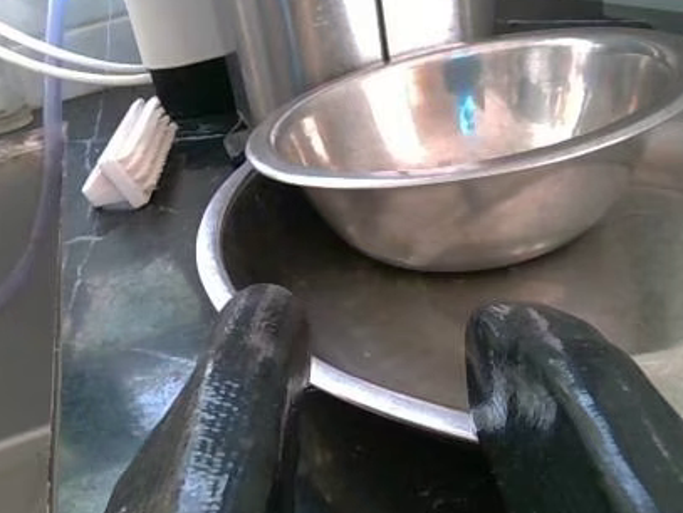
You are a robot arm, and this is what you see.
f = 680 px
Straight-line distance, the surface at (86, 421) to the surface at (364, 34): 17.0 centimeters.
The distance from the camera to the surface at (561, 51) is 22.3 centimeters.
Relative to the camera, the surface at (364, 34) sits at a depth of 25.5 centimeters.
The surface at (86, 421) is at a depth of 16.6 centimeters.
